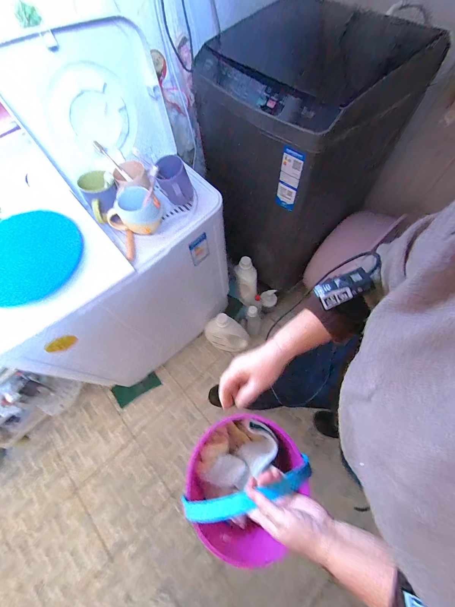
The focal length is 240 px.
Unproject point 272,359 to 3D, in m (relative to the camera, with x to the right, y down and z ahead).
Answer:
(0.068, 0.084, 0.357)

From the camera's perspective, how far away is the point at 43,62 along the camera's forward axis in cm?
45.2

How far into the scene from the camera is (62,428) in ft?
3.62

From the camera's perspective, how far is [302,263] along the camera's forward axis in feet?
3.96

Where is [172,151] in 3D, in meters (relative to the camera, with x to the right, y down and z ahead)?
(-0.167, -0.459, 0.718)

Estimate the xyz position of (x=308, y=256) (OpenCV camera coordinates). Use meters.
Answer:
(0.398, -0.231, 1.173)

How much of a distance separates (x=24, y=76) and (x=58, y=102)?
0.07 meters

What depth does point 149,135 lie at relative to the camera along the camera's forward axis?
660 mm

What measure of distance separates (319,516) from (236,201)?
99.4 centimetres

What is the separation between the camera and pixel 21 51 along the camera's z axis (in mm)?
421

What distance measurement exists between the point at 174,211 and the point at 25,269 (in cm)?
38.9

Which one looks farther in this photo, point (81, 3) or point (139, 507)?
point (139, 507)

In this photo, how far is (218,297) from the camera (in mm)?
1147

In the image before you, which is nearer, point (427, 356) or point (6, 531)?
point (427, 356)

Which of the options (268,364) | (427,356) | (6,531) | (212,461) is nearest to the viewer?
(427,356)

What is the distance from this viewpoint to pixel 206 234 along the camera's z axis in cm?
68.3

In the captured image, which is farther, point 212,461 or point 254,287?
point 254,287

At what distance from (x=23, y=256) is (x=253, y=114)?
0.68m

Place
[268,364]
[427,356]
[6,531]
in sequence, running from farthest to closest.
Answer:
[6,531] > [268,364] > [427,356]

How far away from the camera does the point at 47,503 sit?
100.7 cm

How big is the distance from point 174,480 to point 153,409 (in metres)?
0.30

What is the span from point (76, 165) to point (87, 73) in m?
0.19

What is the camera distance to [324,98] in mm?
1059
